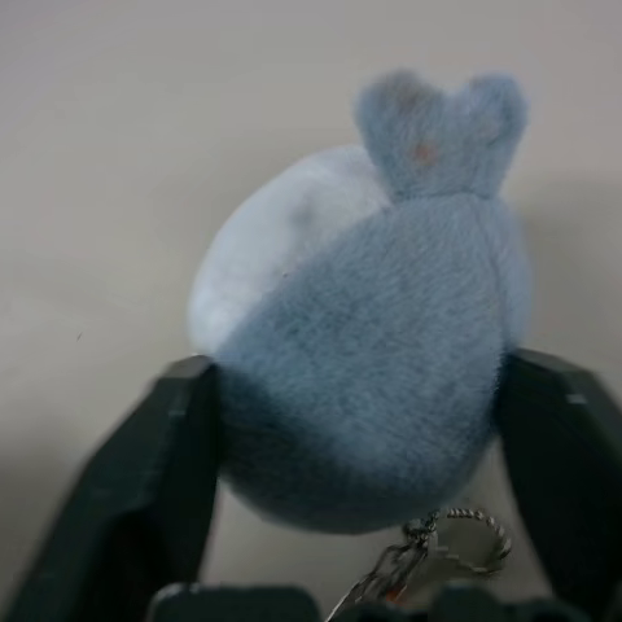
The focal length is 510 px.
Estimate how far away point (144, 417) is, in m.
0.073
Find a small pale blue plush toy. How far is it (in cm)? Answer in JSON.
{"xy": [362, 294], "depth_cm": 8.4}
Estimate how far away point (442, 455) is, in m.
0.087
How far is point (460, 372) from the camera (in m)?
0.085
